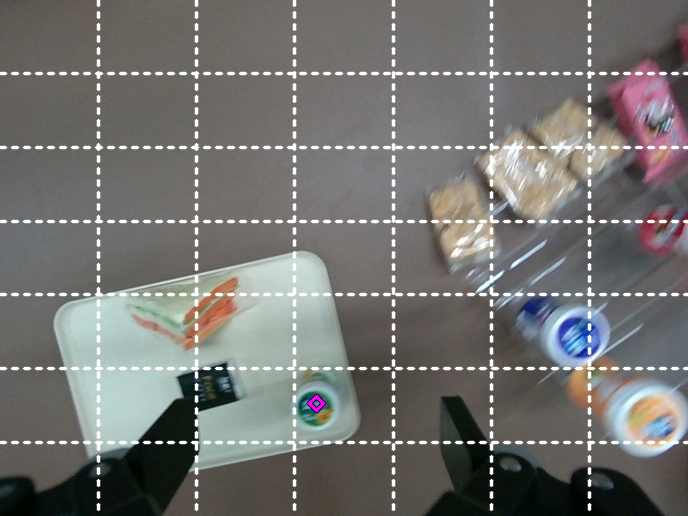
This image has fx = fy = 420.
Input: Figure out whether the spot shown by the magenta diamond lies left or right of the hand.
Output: left
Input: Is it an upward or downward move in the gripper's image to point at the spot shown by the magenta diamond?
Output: down
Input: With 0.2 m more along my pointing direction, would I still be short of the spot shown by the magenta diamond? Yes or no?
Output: yes
